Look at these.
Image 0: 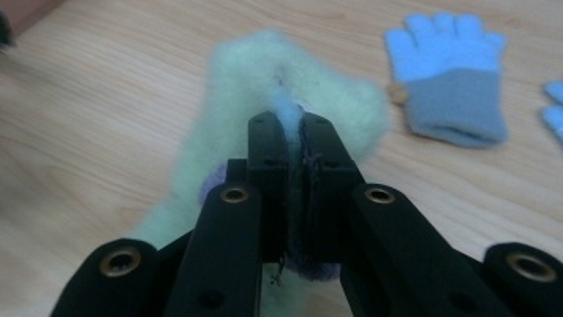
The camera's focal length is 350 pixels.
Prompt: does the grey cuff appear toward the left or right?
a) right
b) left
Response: a

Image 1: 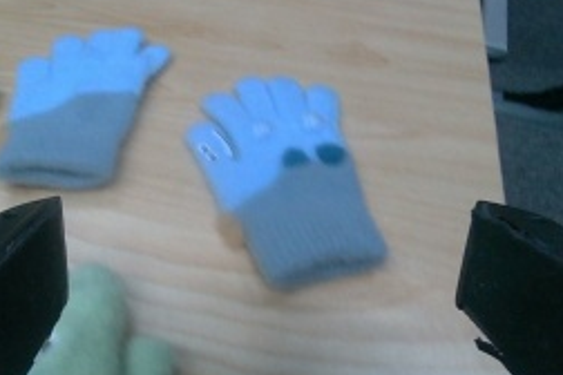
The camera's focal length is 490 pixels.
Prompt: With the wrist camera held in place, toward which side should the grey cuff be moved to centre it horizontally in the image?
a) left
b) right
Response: b

